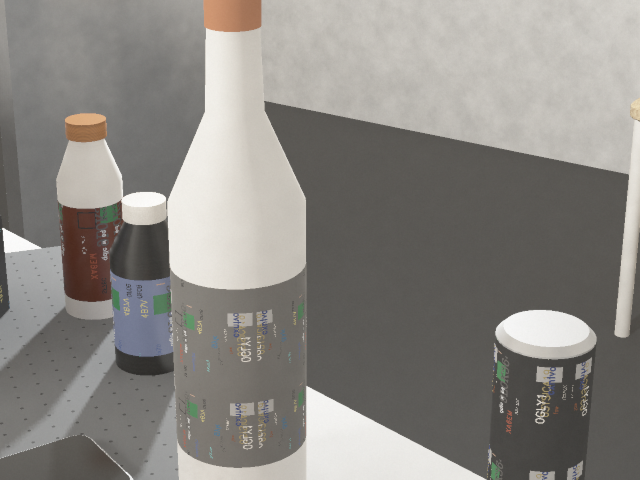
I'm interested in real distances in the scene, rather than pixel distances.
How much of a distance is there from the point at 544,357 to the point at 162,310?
1.079 feet

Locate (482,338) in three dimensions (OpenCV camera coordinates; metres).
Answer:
(0.312, 0.189, 2.625)

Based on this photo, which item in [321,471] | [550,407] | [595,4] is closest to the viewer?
[550,407]

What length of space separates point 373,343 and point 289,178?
1.886 meters

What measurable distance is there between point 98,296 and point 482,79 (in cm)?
273.9

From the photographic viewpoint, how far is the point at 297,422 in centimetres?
78.2

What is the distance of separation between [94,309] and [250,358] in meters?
0.323

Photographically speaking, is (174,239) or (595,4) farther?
(595,4)

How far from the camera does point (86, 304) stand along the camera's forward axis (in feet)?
3.404

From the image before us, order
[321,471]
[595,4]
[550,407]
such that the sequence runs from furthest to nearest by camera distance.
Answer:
[595,4] > [321,471] > [550,407]

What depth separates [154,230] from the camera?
3.052 ft

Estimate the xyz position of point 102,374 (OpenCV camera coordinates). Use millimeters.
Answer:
(-153, 94, 960)

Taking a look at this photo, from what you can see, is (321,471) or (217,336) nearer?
(217,336)

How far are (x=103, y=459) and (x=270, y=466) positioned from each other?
0.123 meters

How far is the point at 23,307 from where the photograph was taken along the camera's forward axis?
41.82 inches

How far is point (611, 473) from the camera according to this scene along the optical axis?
2177mm

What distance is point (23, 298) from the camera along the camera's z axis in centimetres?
107.8

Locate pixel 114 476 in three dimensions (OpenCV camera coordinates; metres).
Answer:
(-0.123, 0.142, 0.821)

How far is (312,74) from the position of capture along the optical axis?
3982 millimetres

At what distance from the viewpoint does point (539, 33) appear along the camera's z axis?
138.83 inches

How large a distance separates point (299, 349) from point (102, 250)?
0.302 metres

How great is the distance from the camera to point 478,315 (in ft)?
8.925

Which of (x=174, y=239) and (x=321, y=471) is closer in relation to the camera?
(x=174, y=239)
